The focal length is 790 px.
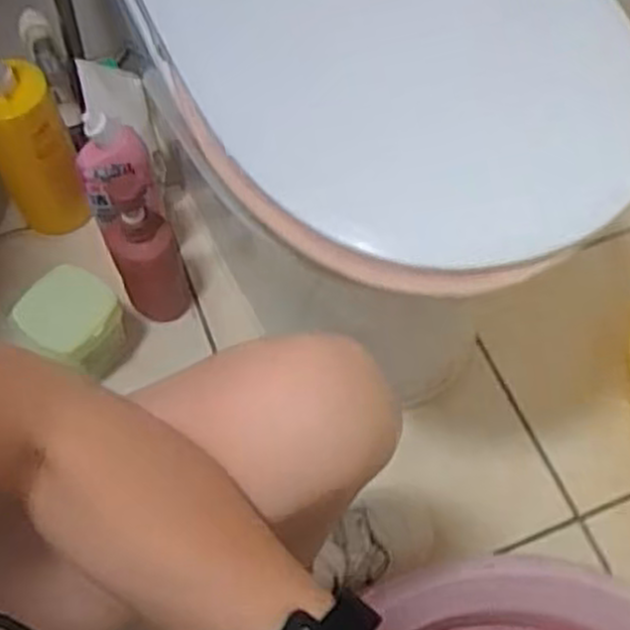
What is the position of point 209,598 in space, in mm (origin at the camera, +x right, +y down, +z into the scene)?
(-43, 116, 327)

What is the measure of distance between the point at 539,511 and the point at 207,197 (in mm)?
605

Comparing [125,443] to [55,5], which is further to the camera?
[55,5]

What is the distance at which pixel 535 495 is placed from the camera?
87.2 centimetres

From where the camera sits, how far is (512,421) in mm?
914

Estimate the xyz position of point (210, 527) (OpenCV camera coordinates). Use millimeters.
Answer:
(-45, 91, 341)

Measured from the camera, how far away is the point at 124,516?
0.330 m

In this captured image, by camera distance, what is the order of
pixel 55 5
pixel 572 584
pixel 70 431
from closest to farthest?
pixel 70 431
pixel 572 584
pixel 55 5

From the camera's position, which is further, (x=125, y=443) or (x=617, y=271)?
(x=617, y=271)

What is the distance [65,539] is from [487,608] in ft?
1.487

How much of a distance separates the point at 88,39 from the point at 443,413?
64.9 cm

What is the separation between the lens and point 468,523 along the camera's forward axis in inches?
33.62

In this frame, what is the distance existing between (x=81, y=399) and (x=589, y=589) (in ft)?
1.601

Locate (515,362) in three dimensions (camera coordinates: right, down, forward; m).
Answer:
(0.254, 0.060, 0.997)

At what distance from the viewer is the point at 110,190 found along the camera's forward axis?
0.850 metres

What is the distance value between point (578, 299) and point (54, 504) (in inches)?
32.45

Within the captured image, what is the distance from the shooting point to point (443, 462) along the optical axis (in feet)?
2.890

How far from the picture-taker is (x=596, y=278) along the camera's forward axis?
1024mm

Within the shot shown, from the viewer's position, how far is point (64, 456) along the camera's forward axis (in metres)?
0.329

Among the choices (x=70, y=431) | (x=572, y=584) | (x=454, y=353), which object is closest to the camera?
(x=70, y=431)

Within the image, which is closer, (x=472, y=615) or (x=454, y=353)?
(x=472, y=615)

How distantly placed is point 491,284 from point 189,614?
284 millimetres

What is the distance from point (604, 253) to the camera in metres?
1.039
